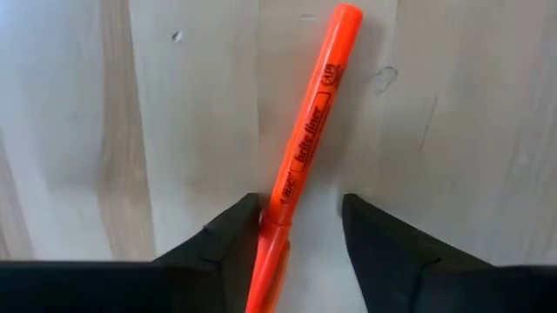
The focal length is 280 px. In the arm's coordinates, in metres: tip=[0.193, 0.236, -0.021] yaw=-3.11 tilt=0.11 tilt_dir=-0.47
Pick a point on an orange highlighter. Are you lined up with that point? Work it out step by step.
Orange highlighter: pixel (306, 143)
Where the gripper would land: (306, 208)
Error right in the picture ≈ 0.000 m
Error up in the picture ≈ 0.029 m
Picture right, in the arm's axes = (cos(yaw), sin(yaw)) = (cos(-3.11), sin(-3.11)) = (-1.000, -0.032)
Picture up, in the arm's axes = (-sin(yaw), cos(yaw)) = (0.032, -1.000)
Move = error right × picture right + error up × picture up = 0.000 × (-1.000, -0.032) + 0.029 × (0.032, -1.000) = (0.001, -0.029) m
Target = tip + move = (0.193, 0.236) + (0.001, -0.029) = (0.194, 0.207) m
Distance to move = √(0.001² + (-0.029)²) = 0.029 m
Lined up (within 0.02 m)? 0.029 ≥ 0.02, so no
